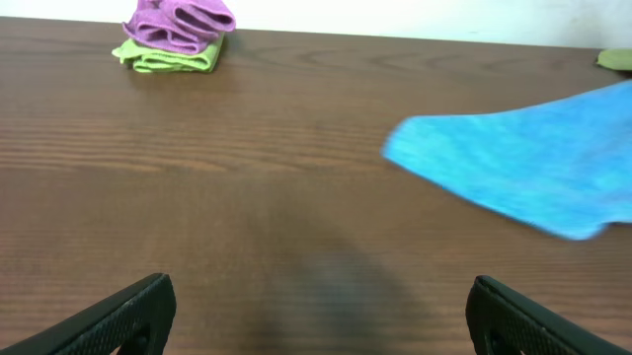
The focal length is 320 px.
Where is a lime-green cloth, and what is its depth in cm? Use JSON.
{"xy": [150, 59], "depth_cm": 41.6}
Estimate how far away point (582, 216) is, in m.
0.312
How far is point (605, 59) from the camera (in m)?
0.581
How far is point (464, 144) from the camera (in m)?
0.372
